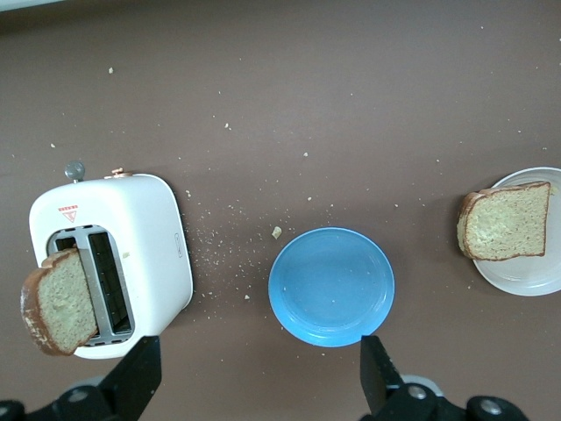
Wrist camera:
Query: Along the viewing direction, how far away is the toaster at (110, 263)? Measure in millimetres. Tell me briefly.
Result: 417 mm or so.
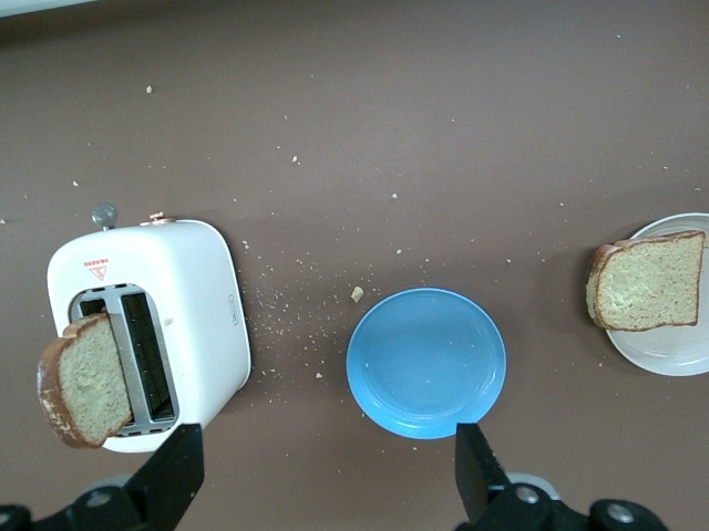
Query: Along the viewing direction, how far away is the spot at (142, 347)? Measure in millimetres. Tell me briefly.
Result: 416 mm or so.
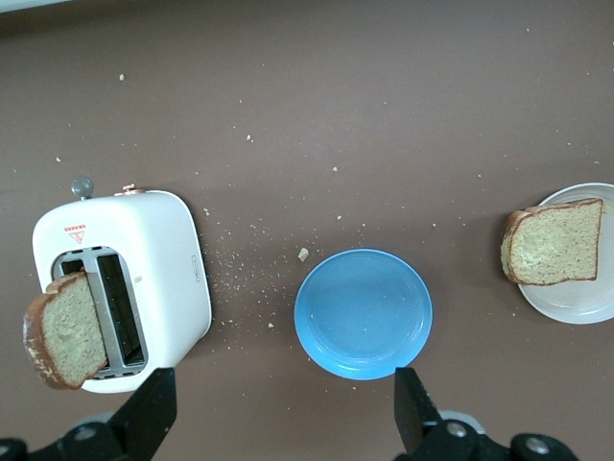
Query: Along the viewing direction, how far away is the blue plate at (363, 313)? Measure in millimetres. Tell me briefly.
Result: 552 mm or so.
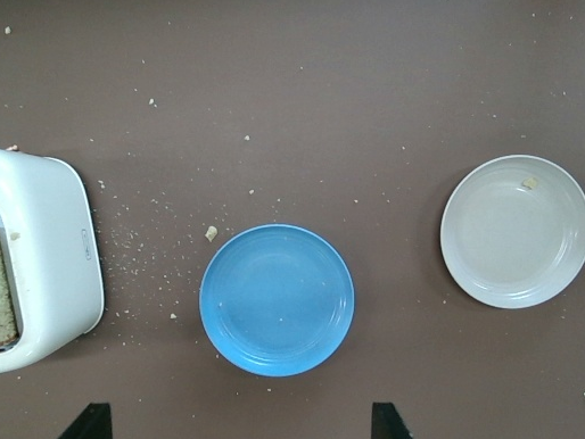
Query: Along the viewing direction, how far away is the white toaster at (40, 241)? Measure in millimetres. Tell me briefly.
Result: 422 mm or so.
